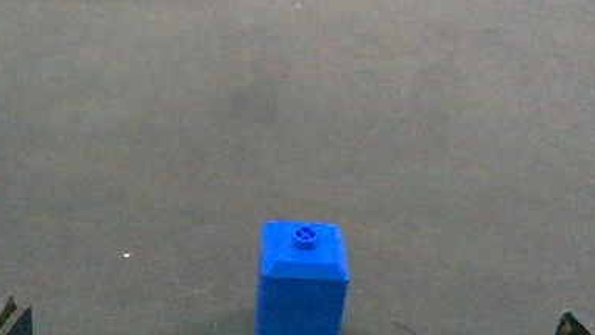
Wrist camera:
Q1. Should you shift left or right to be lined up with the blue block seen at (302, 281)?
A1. Right, as far as I can tell.

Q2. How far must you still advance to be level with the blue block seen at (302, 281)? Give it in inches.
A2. 6.5 in more.

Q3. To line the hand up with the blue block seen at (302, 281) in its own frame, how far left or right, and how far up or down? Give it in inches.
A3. Shift 0.9 in right and 5.6 in down.

